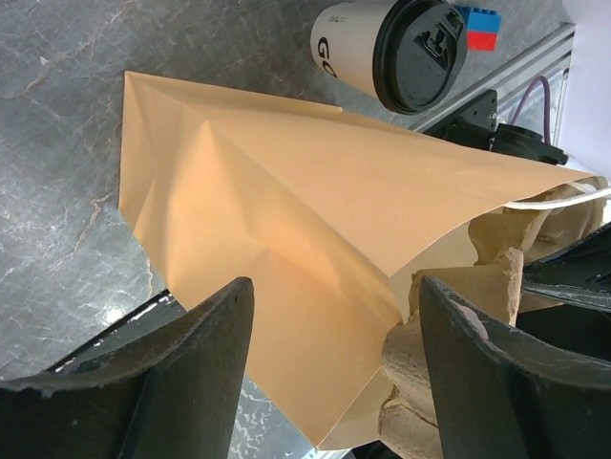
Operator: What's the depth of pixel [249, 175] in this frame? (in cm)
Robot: 18.8 centimetres
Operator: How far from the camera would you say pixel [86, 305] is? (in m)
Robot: 0.373 metres
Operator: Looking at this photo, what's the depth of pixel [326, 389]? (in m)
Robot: 0.169 metres
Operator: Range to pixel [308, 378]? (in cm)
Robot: 17.3 centimetres
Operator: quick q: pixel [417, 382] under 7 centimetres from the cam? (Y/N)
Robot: N
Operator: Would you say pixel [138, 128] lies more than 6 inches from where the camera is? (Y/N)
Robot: Y
